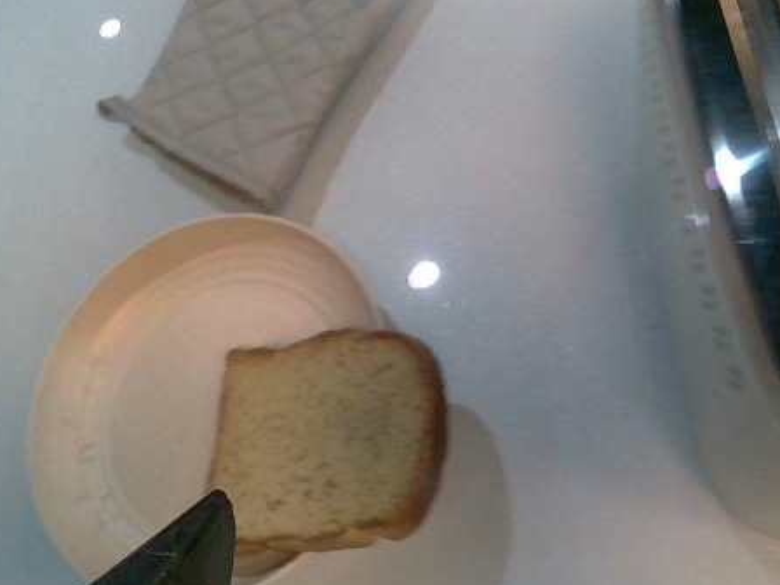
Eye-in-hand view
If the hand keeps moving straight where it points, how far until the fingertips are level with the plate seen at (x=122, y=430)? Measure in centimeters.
Looks like 26.2 cm.
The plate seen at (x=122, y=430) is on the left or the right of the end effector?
For the plate seen at (x=122, y=430), it's left.
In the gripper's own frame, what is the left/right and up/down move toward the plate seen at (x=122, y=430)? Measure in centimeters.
The alignment correction needed for the plate seen at (x=122, y=430) in the tool frame is 21.2 cm to the left and 17.2 cm down.
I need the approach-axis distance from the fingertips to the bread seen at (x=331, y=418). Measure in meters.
Around 0.207 m to go.
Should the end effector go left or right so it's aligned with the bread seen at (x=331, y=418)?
That's left.
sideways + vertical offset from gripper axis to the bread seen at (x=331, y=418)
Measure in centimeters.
It's 7.3 cm to the left and 12.5 cm down.
